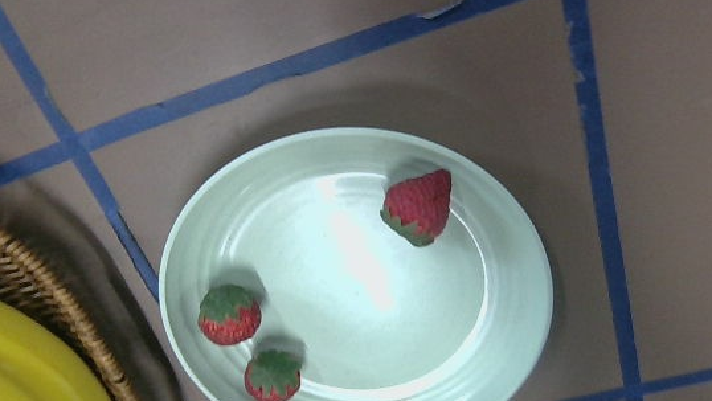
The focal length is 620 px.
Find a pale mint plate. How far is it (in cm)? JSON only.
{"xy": [518, 310], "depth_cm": 31.7}
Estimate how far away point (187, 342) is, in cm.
33.2
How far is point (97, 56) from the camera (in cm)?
27.7
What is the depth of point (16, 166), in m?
0.305
